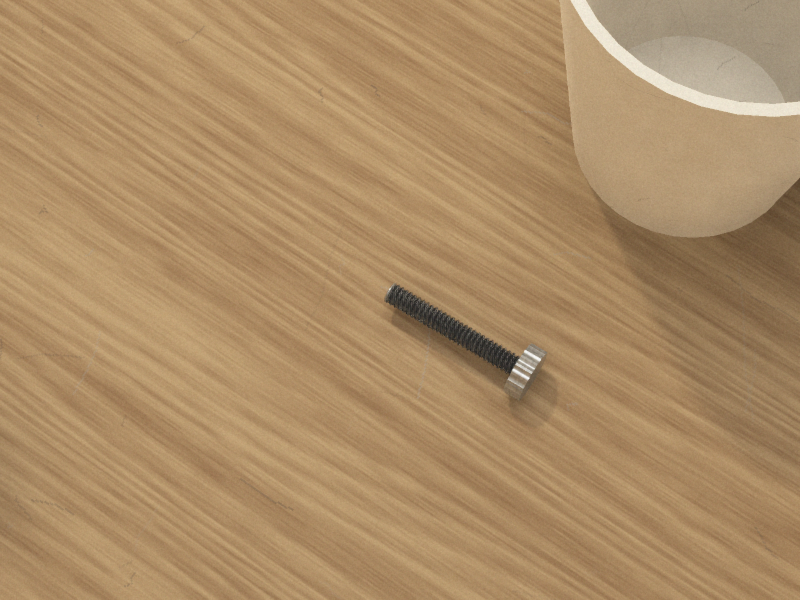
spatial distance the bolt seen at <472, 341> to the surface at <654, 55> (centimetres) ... 10.0
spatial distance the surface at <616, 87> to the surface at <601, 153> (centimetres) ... 4.9
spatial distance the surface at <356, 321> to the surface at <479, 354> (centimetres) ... 3.5
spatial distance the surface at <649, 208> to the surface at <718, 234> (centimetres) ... 2.7
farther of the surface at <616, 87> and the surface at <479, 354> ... surface at <479, 354>
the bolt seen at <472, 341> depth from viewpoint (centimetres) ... 42.6
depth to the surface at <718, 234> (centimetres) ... 44.6
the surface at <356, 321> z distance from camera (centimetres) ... 43.8
